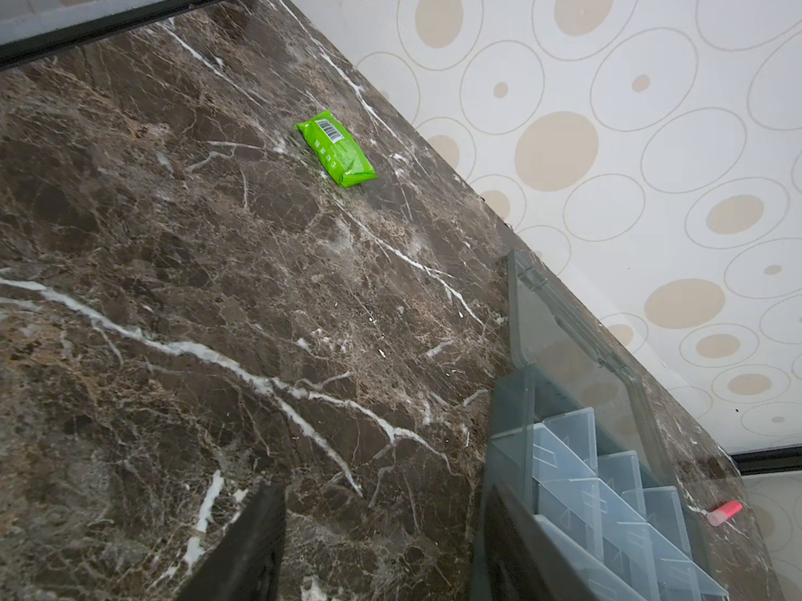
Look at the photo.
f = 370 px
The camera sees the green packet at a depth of 33.8 cm.
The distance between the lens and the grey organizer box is 29.6 cm.
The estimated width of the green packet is 3.7 cm.
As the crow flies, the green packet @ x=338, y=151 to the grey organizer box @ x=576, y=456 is 32.0 cm.
